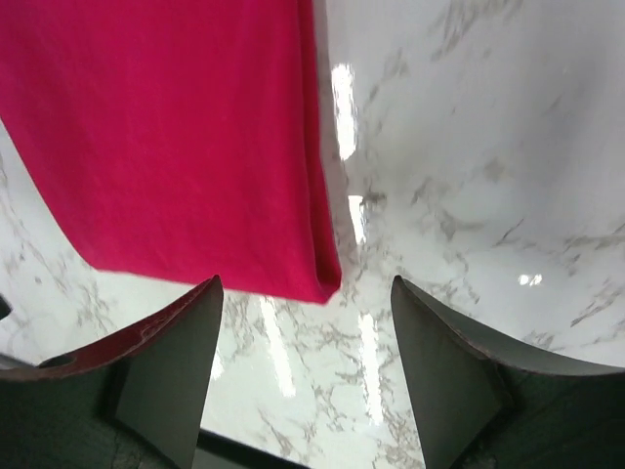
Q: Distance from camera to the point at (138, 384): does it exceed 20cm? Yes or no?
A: no
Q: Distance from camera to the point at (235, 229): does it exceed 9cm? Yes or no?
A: yes
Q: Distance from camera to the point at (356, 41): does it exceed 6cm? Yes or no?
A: yes
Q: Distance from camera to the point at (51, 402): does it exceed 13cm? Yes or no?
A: no
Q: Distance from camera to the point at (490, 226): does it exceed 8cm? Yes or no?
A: yes
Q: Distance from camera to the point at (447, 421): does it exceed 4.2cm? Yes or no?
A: yes
